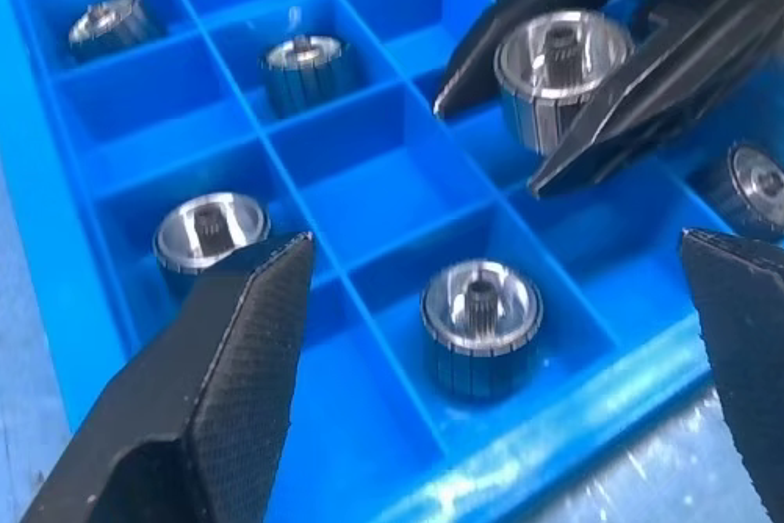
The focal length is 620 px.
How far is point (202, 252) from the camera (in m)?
0.177
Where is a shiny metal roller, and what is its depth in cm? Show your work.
Location: (551, 61)
Edges: (507, 121), (594, 12)
Size in the image = √((594 − 507)² + (121 − 12)²) = 139 px
Real size ≈ 3.8 cm
Distance from the camera = focal length × real size ÷ size in the image = 620 × 3.8 ÷ 139 = 16.9 cm
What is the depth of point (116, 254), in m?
0.167
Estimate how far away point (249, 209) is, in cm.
18.7
